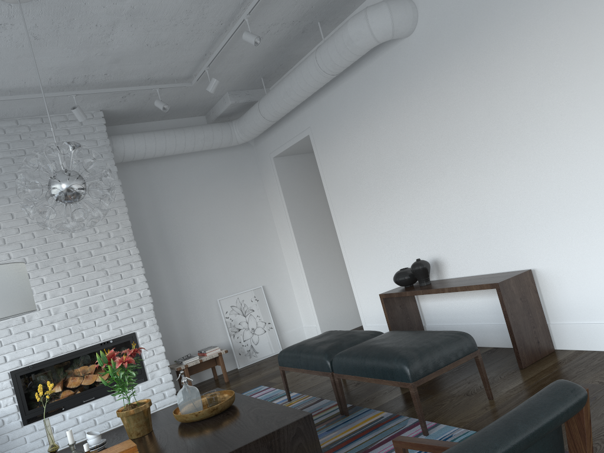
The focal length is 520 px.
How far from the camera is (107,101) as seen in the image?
17.8ft

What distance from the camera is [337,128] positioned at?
5.50 metres

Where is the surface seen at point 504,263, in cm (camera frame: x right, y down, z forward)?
(158, 29, 408)

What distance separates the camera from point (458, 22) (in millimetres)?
3972

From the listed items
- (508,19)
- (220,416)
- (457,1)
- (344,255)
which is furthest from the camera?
(344,255)

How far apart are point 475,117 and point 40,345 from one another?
4.39 metres

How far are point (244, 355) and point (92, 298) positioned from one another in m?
2.03

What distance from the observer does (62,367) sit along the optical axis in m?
5.03

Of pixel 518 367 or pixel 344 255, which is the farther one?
pixel 344 255

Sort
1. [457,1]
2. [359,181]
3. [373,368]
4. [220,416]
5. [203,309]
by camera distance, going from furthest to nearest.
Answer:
1. [203,309]
2. [359,181]
3. [457,1]
4. [373,368]
5. [220,416]

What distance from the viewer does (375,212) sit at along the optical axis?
5262 millimetres

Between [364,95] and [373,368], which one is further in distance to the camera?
[364,95]

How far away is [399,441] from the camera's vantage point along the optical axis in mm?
2087

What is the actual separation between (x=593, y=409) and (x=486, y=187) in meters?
1.84

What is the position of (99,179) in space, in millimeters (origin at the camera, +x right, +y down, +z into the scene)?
(-1191, -276, 3083)

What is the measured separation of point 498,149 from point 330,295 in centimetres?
347

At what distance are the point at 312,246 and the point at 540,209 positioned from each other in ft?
11.5

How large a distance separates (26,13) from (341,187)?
329 centimetres

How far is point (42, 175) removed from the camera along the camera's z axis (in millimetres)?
2893

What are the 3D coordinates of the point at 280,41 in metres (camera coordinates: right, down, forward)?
(-0.21, -1.81, 5.13)

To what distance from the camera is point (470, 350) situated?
321 centimetres

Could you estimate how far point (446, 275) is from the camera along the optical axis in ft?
15.2

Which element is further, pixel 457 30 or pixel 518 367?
pixel 457 30
